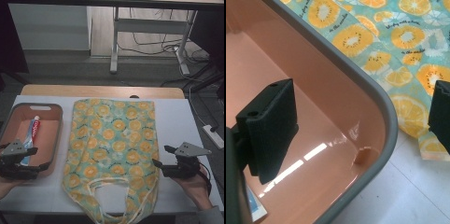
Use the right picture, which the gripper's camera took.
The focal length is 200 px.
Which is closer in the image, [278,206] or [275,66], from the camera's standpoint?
[278,206]

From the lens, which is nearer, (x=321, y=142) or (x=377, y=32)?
(x=321, y=142)

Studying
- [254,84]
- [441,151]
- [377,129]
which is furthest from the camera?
[254,84]

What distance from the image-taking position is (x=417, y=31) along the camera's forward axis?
26.8 centimetres

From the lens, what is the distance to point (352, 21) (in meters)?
0.242

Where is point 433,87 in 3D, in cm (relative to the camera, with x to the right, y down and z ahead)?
(11.0, -2.9, 22.7)

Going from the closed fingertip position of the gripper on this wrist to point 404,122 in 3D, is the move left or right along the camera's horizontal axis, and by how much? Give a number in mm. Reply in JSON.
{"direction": "right", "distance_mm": 54}

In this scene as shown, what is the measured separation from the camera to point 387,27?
0.271 m

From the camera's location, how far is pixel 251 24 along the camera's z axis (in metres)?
0.226

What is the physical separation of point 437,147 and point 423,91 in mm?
61

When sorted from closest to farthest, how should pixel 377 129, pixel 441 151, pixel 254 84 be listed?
pixel 377 129 → pixel 441 151 → pixel 254 84

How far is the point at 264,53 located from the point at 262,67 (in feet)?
0.066

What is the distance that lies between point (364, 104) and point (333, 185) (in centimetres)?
8.2

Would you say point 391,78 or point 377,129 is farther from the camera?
point 391,78

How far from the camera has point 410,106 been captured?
198 millimetres

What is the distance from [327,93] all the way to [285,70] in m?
0.076

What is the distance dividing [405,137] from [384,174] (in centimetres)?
4.2

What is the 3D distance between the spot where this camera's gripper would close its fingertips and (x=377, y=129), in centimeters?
3.8

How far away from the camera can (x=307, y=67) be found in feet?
0.589

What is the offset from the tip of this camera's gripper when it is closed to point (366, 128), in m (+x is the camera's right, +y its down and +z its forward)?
(0.011, 0.017, 0.049)

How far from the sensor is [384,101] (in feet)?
0.381

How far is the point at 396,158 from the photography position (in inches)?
7.29

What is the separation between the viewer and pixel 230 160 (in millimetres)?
63

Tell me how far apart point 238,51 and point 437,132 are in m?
0.238

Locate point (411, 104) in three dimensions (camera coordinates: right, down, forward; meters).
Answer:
(0.074, -0.008, 0.200)

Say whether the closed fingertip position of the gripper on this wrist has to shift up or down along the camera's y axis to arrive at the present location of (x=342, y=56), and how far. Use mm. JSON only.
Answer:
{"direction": "up", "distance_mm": 32}

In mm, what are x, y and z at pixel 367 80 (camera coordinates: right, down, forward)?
(18, -19, 123)
